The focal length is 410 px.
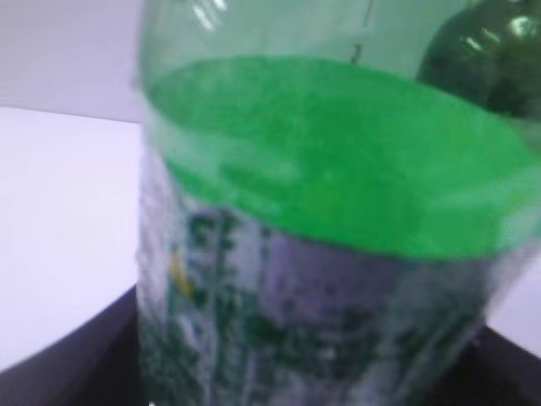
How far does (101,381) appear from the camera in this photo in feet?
0.243

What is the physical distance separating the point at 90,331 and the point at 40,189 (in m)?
0.224

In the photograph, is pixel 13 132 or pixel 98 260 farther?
pixel 13 132

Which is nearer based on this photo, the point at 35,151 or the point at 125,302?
the point at 125,302

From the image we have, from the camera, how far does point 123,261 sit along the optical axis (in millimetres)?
236

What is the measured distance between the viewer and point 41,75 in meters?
0.358

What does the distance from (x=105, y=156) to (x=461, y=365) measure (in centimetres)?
29.7

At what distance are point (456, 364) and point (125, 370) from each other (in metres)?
0.067

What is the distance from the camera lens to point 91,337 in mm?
82

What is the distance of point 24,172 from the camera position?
28.6 centimetres

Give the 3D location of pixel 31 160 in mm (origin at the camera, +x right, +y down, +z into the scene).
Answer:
(-173, -22, 299)

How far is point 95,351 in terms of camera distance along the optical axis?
0.252ft

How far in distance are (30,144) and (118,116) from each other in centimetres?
8.6

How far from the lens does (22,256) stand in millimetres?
226

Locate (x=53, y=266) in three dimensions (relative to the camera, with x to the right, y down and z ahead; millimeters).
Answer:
(-117, 41, 224)

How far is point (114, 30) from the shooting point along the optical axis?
0.342 m

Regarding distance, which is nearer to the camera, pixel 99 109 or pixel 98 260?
pixel 98 260
